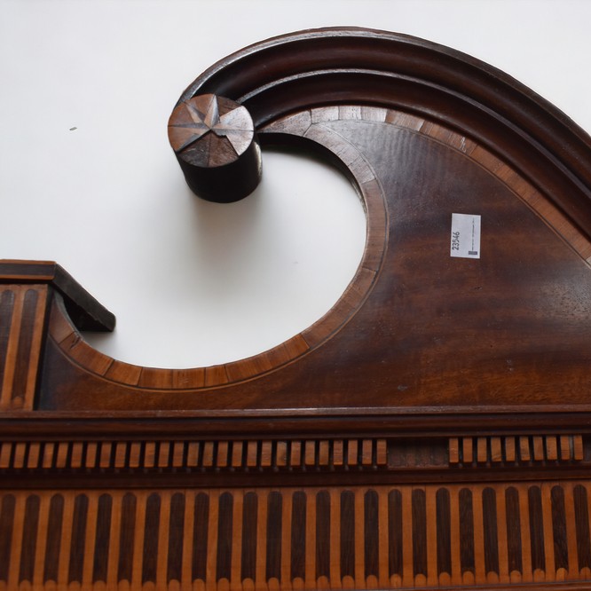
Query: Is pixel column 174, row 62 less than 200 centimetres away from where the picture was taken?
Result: yes
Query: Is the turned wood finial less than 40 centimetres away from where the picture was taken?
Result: no
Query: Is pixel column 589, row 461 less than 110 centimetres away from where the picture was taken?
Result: yes
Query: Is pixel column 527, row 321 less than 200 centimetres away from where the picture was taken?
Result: yes
